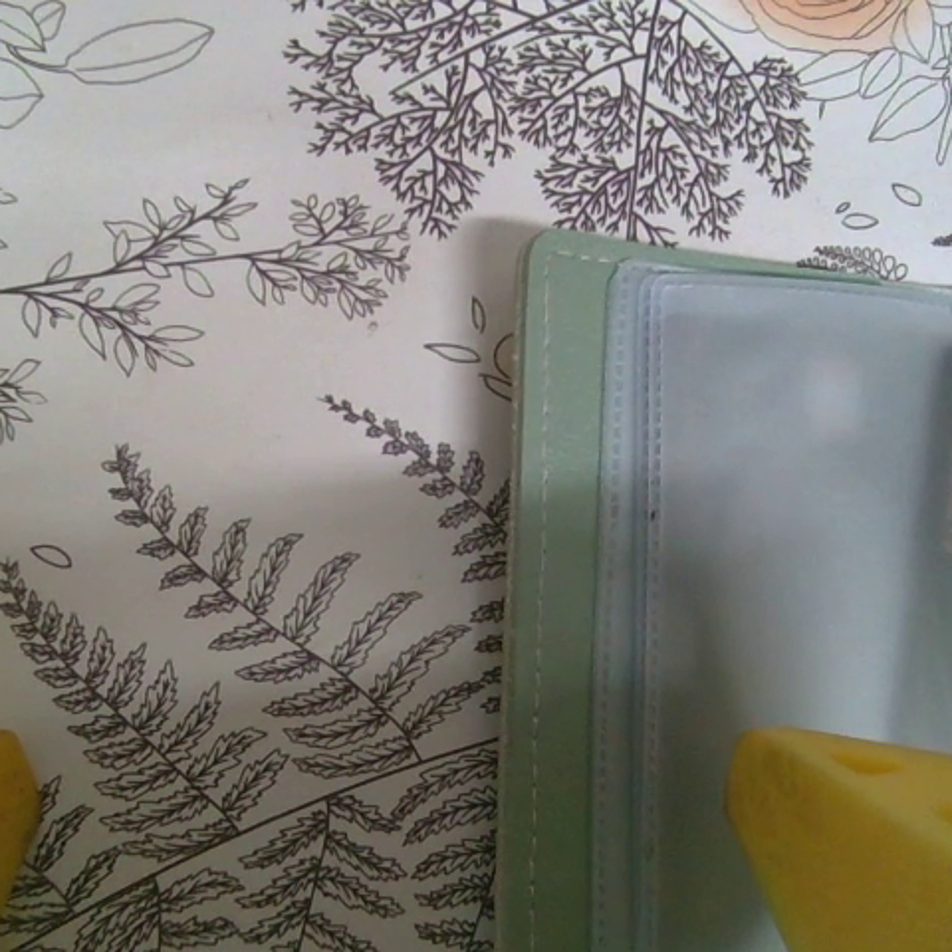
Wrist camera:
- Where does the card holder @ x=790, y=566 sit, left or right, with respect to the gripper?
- Right.
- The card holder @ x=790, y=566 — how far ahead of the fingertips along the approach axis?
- 2.0 cm.
